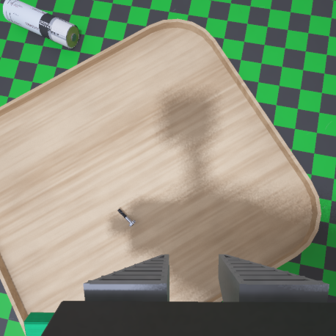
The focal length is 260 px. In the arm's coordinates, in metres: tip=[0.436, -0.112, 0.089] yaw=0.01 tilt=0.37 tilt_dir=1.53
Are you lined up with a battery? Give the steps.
Battery: pixel (41, 23)
Going straight down, the gripper lands at: (185, 247)
Offset right in the picture ≈ -0.126 m
Offset up in the picture ≈ 0.204 m
Picture right, in the arm's axes = (cos(yaw), sin(yaw)) = (cos(0.01), sin(0.01)) = (1.000, 0.010)
Picture up, in the arm's axes = (-sin(yaw), cos(yaw)) = (-0.010, 1.000)
Move = offset right × picture right + offset up × picture up = -0.126 × (1.000, 0.010) + 0.204 × (-0.010, 1.000) = (-0.128, 0.203) m
Target = tip + move = (0.436, -0.112) + (-0.128, 0.203) = (0.308, 0.091) m
Distance to move = √((-0.128)² + 0.203²) = 0.240 m
Lined up (within 0.02 m)? 0.240 ≥ 0.02, so no
